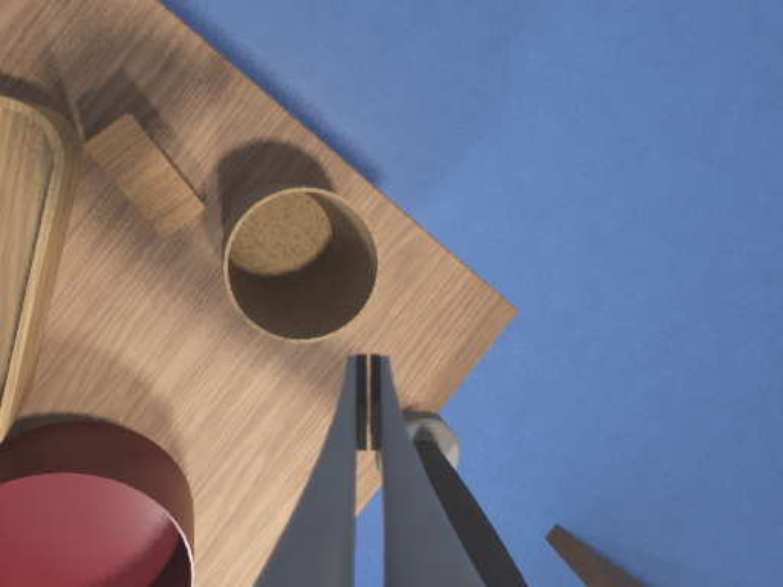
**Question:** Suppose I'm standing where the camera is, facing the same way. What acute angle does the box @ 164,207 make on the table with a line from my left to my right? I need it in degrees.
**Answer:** Approximately 55°

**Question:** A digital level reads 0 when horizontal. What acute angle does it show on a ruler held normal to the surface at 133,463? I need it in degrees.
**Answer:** Approximately 0°

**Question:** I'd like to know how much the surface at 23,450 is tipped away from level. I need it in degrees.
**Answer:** Approximately 90°

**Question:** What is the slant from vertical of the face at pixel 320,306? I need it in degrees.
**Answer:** Approximately 3°

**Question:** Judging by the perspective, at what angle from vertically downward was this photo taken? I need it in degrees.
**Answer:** Approximately 22°

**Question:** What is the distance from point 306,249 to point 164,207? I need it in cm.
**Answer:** Approximately 13.2 centimetres

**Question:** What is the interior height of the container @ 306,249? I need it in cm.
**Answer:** Approximately 13.7 centimetres

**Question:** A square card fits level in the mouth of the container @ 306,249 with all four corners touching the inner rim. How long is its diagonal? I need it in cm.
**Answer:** Approximately 10.9 centimetres

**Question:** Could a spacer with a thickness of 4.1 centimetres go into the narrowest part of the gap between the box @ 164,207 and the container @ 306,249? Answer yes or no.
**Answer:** No

